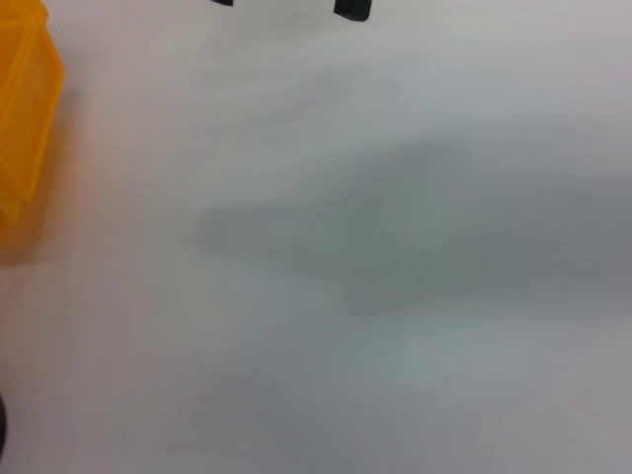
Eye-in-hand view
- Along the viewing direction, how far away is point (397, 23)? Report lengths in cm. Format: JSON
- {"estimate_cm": 40.1}
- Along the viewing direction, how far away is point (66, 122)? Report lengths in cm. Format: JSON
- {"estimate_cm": 37.0}
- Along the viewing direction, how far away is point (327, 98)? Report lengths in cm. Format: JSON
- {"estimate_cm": 36.0}
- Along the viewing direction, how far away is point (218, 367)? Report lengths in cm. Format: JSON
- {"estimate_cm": 25.4}
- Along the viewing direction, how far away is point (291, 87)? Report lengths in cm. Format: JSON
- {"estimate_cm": 36.9}
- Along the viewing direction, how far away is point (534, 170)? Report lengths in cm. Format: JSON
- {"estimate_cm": 30.6}
